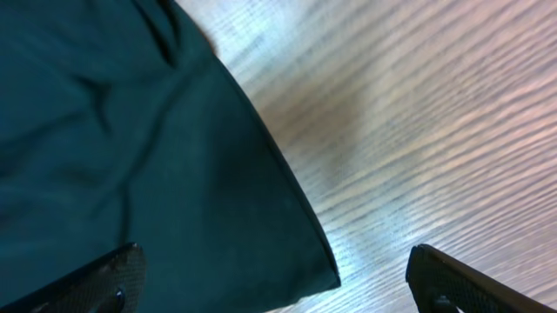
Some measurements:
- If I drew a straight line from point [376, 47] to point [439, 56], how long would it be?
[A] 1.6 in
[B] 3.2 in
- A
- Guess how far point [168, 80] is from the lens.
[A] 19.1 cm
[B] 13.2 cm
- A
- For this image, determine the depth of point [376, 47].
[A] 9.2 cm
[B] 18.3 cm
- B
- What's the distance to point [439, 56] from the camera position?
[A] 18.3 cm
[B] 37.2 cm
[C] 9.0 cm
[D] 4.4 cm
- A
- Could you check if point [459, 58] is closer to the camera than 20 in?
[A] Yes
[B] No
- A
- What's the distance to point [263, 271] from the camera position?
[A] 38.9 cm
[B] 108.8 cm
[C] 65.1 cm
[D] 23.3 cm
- D
